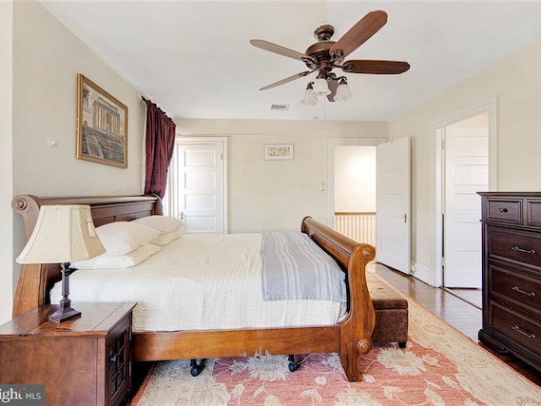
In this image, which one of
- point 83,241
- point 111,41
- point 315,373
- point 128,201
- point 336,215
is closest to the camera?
point 83,241

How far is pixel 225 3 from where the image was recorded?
1.82 metres

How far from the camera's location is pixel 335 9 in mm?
1829

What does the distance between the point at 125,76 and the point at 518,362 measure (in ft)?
14.1

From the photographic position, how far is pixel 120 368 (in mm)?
1486

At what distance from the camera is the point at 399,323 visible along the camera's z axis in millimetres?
2000

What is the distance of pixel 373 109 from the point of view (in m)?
3.99

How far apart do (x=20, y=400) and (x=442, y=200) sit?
4.08 meters

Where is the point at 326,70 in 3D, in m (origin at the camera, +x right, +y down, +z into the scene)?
(0.42, -0.97, 1.96)

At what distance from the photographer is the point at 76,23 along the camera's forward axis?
2.09 m

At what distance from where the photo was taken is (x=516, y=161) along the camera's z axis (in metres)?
2.32

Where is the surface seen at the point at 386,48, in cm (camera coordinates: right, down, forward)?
(101, -134, 229)

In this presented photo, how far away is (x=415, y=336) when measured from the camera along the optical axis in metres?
2.22

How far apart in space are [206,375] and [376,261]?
12.1 ft

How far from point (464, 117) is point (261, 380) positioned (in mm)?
3283

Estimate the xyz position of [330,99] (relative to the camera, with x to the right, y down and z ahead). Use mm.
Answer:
(518, -886, 2292)

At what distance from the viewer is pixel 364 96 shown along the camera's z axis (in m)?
3.45

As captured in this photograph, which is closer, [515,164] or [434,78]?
[515,164]

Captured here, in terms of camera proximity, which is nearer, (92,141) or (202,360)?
(202,360)

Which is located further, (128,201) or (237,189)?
(237,189)

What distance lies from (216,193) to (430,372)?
143 inches

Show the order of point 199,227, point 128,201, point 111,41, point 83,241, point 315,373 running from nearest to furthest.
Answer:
point 83,241 → point 315,373 → point 111,41 → point 128,201 → point 199,227

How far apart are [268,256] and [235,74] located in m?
1.93
